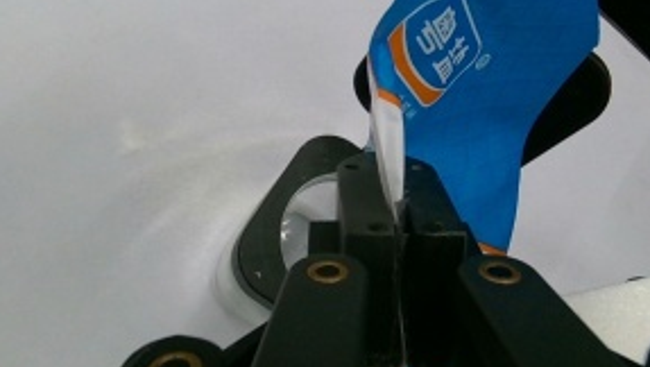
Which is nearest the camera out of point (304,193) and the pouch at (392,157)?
I'd say the pouch at (392,157).
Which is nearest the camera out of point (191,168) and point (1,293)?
I'd say point (1,293).
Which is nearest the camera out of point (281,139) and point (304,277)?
I'd say point (304,277).
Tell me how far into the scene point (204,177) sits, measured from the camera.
I'd estimate 10.4 in.
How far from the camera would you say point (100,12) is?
It's 10.9 in away.
